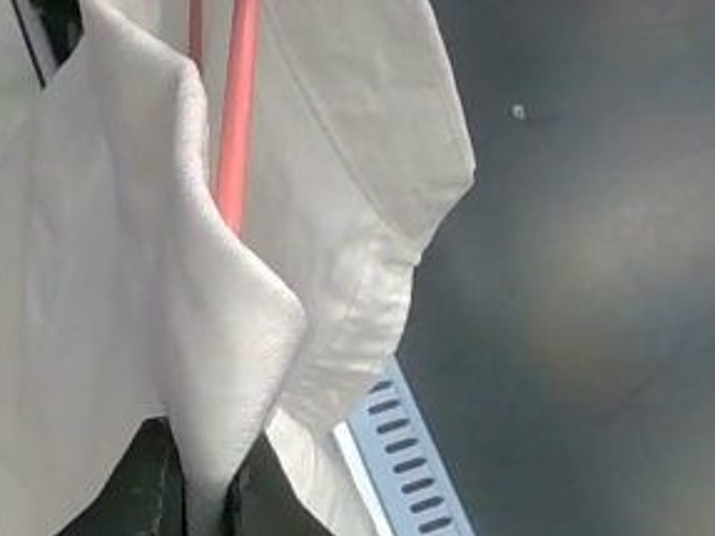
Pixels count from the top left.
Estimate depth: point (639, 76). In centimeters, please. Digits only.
66.2
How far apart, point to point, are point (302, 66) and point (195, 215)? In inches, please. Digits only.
4.0
